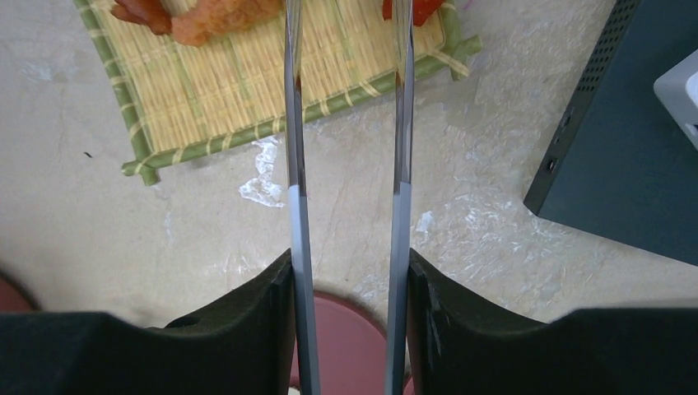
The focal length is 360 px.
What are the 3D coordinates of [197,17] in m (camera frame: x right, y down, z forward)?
(-0.085, -0.099, 0.190)

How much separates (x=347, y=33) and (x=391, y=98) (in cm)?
4.5

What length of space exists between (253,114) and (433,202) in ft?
0.42

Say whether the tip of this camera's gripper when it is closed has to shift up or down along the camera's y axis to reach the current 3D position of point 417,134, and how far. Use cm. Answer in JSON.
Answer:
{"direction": "up", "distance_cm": 6.9}

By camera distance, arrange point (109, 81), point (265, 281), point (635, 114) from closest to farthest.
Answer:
point (265, 281) → point (635, 114) → point (109, 81)

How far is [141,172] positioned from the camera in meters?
0.22

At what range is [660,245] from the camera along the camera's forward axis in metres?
0.20

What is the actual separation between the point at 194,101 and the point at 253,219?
86 mm

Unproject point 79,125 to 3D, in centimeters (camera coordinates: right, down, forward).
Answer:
(-19.6, -5.5, 25.1)

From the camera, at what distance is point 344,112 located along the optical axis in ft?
0.74

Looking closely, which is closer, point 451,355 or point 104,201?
point 451,355

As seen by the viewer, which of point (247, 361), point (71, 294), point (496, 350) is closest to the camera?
point (496, 350)

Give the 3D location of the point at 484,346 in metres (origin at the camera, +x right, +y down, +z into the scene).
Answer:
(0.021, 0.023, 0.058)

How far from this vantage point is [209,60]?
0.22 m

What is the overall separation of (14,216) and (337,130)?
27.0 cm

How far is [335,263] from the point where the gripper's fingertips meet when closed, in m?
0.11

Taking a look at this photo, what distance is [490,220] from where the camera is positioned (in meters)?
0.23

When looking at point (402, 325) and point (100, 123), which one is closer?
point (402, 325)

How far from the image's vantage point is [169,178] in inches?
9.99

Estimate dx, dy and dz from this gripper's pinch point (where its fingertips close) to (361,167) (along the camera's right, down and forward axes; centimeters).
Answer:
(0.6, -4.9, 8.6)

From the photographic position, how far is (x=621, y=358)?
0.109 ft

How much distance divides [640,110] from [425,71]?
0.365 feet

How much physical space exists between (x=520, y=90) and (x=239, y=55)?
0.17 m

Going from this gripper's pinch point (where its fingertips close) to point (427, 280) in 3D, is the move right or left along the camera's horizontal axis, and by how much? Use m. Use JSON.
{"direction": "right", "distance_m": 0.024}

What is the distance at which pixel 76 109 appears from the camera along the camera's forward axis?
9.74 inches

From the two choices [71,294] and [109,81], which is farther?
[71,294]

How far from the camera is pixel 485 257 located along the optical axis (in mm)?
241
